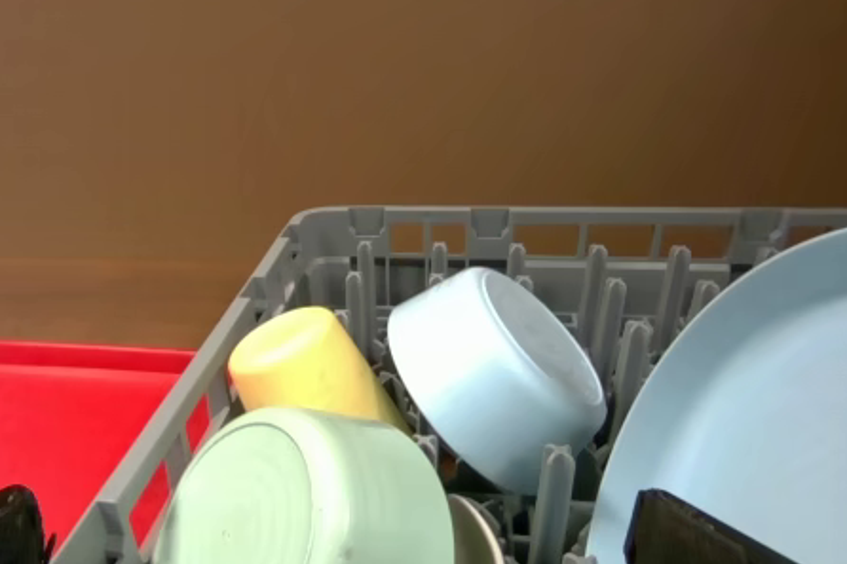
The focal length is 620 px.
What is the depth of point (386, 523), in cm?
19.1
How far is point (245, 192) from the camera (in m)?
0.631
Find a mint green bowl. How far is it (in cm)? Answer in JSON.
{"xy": [306, 549], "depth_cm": 18.2}
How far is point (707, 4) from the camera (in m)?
0.492
